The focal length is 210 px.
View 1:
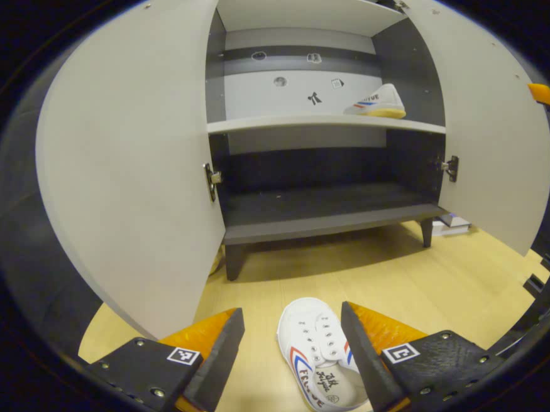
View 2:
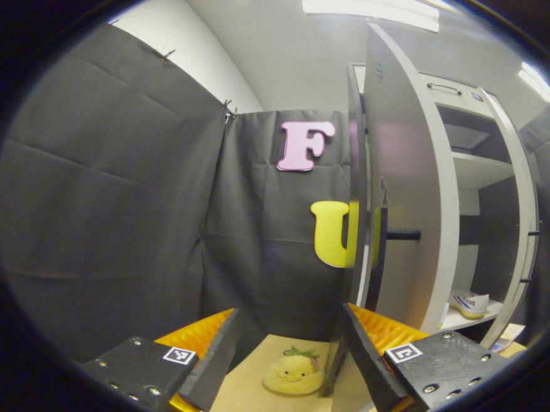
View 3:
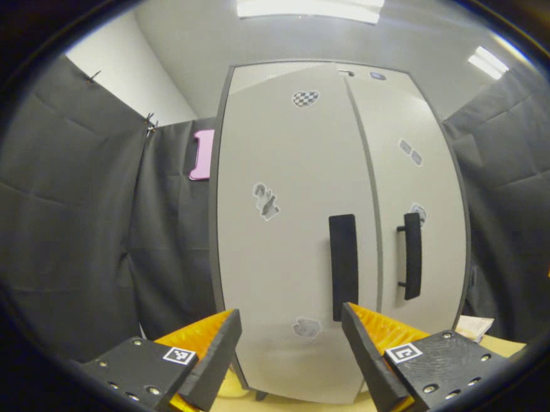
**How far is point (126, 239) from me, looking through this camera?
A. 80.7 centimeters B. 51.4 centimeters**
A.

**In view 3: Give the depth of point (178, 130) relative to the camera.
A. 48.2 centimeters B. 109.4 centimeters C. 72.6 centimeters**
B.

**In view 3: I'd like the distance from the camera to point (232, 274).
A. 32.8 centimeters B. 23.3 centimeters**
A.

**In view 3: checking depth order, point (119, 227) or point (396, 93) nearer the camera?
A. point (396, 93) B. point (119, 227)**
A.

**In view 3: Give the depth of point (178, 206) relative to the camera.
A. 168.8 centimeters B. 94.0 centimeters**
B.

